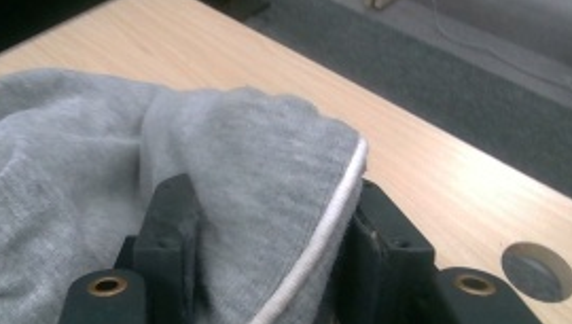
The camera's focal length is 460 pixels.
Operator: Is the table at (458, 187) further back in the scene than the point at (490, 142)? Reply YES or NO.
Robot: NO.
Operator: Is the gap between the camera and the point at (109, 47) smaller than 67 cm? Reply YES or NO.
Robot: YES.
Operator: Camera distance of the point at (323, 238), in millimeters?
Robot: 92
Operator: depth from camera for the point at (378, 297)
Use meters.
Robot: 0.082
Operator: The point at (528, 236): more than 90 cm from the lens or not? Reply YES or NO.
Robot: NO.
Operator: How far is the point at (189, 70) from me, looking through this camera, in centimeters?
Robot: 49.2
